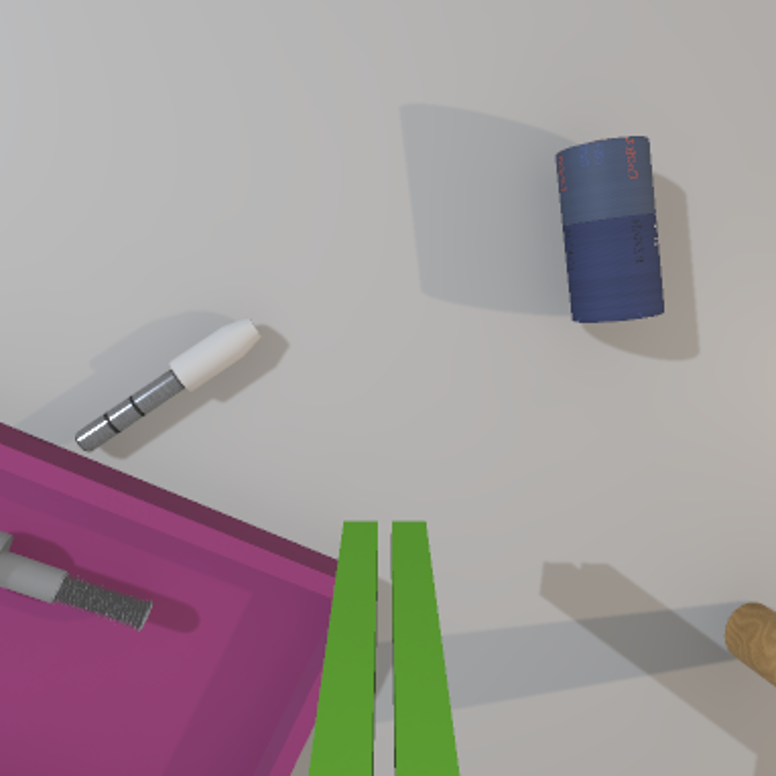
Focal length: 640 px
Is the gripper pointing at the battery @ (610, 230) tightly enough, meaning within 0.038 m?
No.
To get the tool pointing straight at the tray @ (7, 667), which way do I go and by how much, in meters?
Left: 0.098 m and down: 0.050 m.
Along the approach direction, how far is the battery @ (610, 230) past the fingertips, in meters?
Approximately 0.057 m.
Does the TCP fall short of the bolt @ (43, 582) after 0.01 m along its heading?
Yes.
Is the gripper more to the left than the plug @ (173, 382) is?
No.
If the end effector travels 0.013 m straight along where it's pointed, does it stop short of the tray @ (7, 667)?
Yes.
